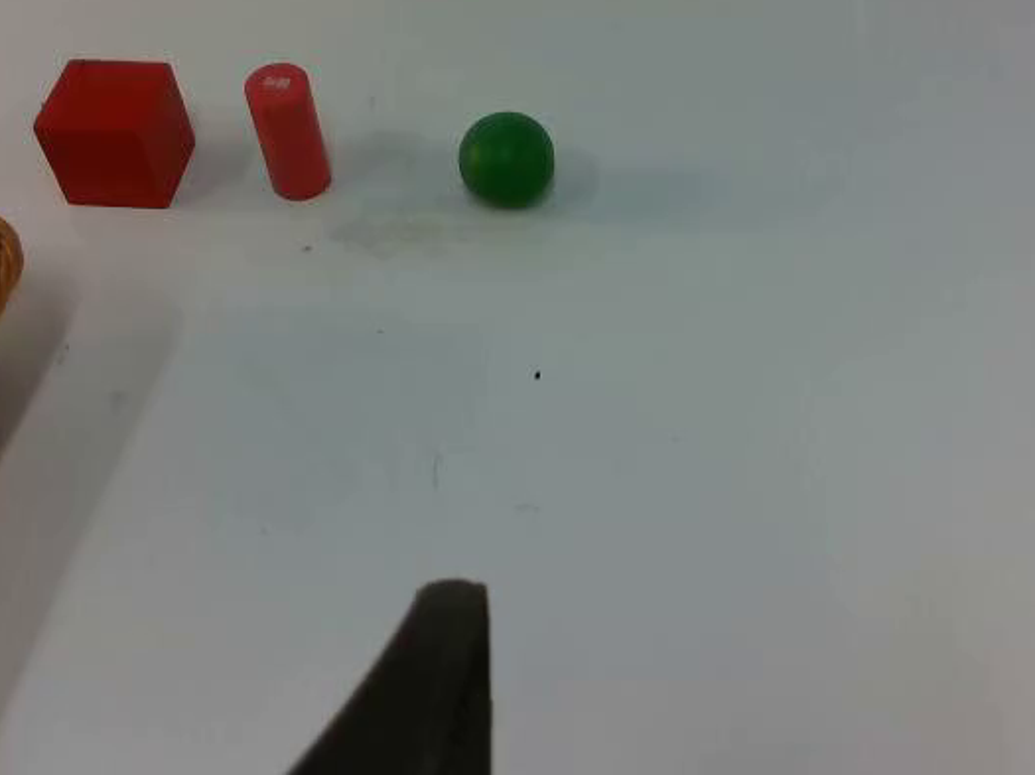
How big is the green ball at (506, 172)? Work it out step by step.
Physical size ~ 4.2 cm
Edge pixels: (506, 113), (506, 206)
Size in the image = 206 - 113 = 93 px
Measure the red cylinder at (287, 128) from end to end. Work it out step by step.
Physical size ~ 6.4 cm
Edge pixels: (272, 66), (304, 198)
Size in the image = sqrt((304 - 272)**2 + (198 - 66)**2) = 136 px
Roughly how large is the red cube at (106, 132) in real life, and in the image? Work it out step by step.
Physical size ~ 7.3 cm
Edge pixels: (34, 129), (191, 137)
Size in the image = sqrt((191 - 34)**2 + (137 - 129)**2) = 157 px
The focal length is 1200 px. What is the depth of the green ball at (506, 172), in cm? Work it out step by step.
Depth = focal length * physical size / size in the image = 1200 * 4.2 / 93 = 54.2 cm
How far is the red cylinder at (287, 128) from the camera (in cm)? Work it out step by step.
Depth = focal length * physical size / size in the image = 1200 * 6.4 / 136 = 56.5 cm
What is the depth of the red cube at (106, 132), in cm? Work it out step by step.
Depth = focal length * physical size / size in the image = 1200 * 7.3 / 157 = 55.8 cm
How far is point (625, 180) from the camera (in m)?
0.575
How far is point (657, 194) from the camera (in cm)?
56.8
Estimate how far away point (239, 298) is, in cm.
53.5
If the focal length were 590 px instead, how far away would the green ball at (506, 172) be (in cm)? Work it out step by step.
Depth = focal length * physical size / size in the image = 590 * 4.2 / 93 = 26.6 cm
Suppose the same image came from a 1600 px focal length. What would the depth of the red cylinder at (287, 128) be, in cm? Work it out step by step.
Depth = focal length * physical size / size in the image = 1600 * 6.4 / 136 = 75.3 cm
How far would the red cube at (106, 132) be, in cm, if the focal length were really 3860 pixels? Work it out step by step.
Depth = focal length * physical size / size in the image = 3860 * 7.3 / 157 = 179.5 cm
